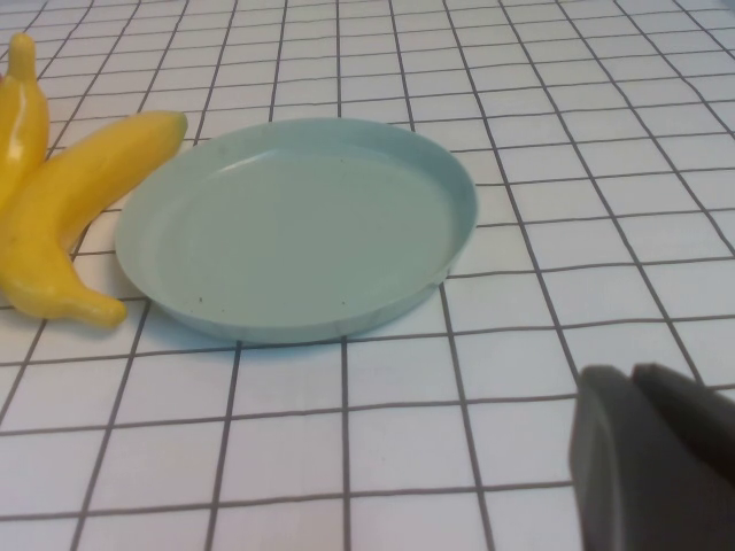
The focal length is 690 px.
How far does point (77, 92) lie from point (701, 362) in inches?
17.37

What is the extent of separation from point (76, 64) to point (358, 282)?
34.1 centimetres

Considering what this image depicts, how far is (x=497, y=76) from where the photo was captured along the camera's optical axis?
0.513 m

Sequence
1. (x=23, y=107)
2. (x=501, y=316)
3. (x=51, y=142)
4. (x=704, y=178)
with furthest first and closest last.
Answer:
(x=51, y=142), (x=704, y=178), (x=23, y=107), (x=501, y=316)

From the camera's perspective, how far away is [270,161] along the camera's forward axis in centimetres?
42.4

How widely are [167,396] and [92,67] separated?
34.8cm

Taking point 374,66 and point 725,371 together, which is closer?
point 725,371

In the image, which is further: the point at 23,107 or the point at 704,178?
the point at 704,178

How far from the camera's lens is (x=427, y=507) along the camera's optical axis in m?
0.249

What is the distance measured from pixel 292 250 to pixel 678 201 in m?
0.217

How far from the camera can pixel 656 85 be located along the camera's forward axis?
19.56 inches

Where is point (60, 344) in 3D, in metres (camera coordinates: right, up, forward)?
(-0.134, -0.028, 0.314)

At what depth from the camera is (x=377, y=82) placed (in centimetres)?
51.1

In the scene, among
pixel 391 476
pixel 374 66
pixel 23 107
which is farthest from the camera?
pixel 374 66

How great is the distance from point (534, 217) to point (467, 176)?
0.143 feet

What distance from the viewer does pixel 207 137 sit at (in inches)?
17.89

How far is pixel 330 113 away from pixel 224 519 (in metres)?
0.306

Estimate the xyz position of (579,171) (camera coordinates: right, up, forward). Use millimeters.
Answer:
(132, 67, 415)

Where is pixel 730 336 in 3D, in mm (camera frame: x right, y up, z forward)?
(166, -24, 311)

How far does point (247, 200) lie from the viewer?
394mm

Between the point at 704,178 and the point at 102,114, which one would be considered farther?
the point at 102,114

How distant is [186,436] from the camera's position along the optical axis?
27.4 centimetres

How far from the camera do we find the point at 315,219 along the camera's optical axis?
1.241ft
